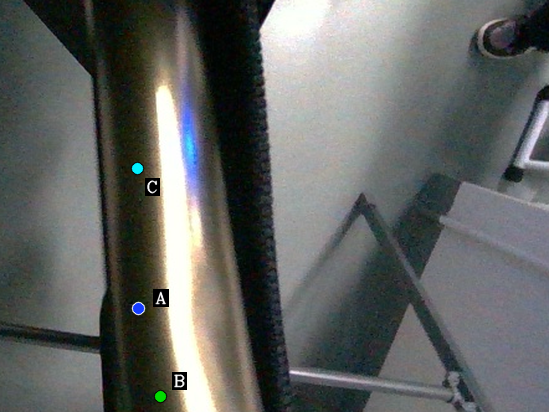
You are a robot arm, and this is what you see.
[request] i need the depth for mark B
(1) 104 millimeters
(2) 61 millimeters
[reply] 2
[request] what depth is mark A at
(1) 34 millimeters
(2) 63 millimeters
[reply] 2
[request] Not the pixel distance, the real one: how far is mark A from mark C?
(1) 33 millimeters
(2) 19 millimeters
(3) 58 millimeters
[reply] 2
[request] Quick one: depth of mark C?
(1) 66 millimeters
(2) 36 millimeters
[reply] 1
